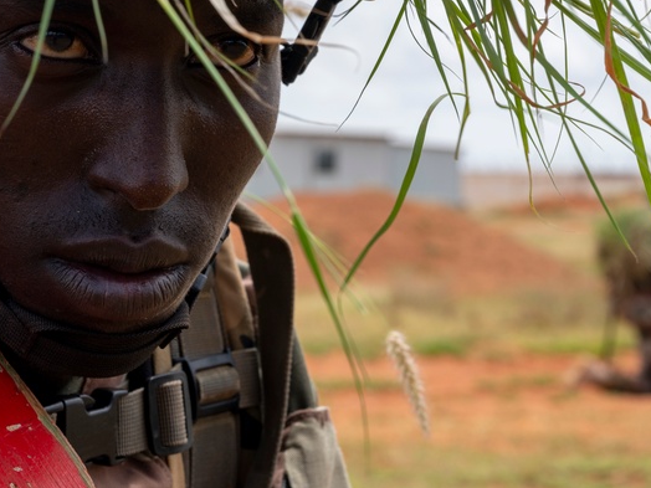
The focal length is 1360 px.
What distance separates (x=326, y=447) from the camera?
2521 millimetres

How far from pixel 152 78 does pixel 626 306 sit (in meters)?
15.0

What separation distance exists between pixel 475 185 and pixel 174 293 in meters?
57.2

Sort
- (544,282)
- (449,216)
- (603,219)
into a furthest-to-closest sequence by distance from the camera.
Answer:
(449,216) → (544,282) → (603,219)

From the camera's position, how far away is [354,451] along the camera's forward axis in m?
13.4

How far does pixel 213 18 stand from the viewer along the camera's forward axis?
5.77ft

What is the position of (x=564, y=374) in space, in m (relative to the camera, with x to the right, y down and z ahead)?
(3.15, 1.72, 18.33)

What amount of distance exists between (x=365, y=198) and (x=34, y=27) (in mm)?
37875

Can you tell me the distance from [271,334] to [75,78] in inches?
33.6

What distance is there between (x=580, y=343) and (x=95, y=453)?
1960 cm

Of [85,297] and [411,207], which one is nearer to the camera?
[85,297]

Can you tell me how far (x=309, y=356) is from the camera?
19.6 m

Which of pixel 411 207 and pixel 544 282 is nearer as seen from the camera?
pixel 544 282

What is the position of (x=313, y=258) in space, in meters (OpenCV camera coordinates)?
(-0.02, 0.02, 2.06)

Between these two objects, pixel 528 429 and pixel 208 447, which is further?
pixel 528 429

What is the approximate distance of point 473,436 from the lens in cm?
1387

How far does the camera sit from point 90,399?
6.95 ft

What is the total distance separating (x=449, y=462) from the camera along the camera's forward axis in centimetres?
1240

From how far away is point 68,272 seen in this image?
1754 millimetres

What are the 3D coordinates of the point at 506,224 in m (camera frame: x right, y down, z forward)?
(6.07, -0.68, 46.32)

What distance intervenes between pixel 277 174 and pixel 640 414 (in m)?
14.5

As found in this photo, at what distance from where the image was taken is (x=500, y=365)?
19153 mm

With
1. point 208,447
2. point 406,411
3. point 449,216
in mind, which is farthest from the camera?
point 449,216
